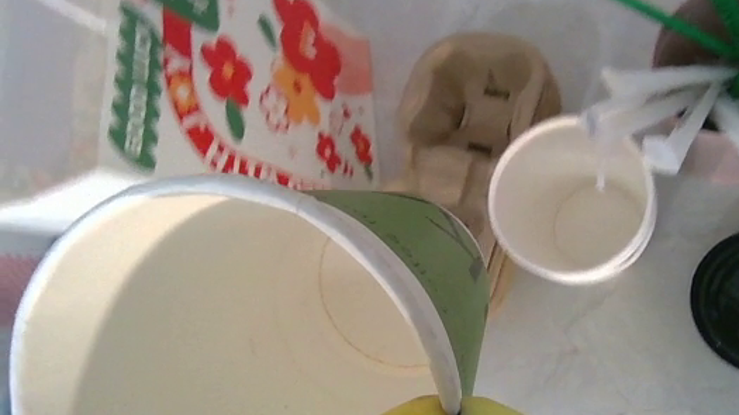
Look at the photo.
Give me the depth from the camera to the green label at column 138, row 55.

Roughly 0.29 meters.

